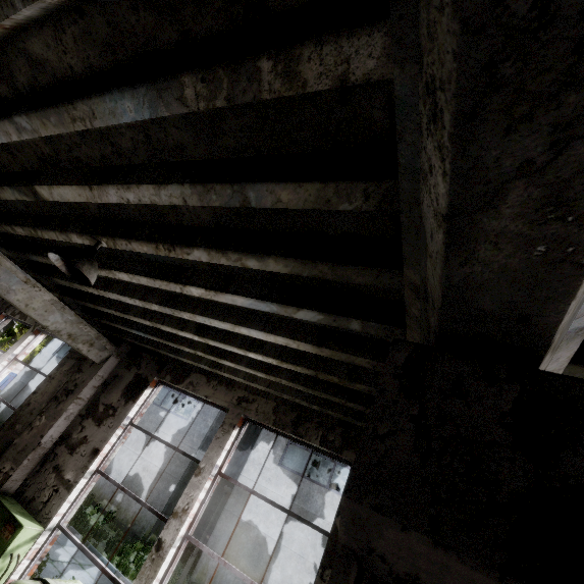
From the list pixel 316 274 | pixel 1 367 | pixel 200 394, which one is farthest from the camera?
pixel 1 367

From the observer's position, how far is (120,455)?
16190 mm

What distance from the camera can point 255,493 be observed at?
4.20 m

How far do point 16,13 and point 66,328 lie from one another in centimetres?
503

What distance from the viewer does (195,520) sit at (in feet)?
13.7

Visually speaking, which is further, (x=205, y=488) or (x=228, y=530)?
(x=228, y=530)

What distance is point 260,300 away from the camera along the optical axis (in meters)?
2.59

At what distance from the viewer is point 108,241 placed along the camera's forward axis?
2.98 m

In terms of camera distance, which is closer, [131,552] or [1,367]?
[1,367]

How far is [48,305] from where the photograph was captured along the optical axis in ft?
16.6

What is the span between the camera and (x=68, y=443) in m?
5.36

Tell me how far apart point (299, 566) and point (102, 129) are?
14.3 meters

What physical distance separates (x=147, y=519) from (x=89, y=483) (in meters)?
11.6

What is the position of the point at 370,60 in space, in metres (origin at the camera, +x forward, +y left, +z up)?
(1.04, -0.25, 0.74)

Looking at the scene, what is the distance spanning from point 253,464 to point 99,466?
10.3 meters

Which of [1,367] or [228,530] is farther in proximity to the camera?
[228,530]

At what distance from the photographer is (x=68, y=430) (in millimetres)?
5541

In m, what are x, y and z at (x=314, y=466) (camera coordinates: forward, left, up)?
(21.03, -1.42, -11.21)

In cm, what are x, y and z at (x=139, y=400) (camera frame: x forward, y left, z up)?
(557, 264, -186)

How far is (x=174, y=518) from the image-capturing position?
416cm

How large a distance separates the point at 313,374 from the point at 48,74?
120 inches

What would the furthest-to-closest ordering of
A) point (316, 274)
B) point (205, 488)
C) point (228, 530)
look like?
1. point (228, 530)
2. point (205, 488)
3. point (316, 274)

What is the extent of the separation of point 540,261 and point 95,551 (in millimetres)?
14001
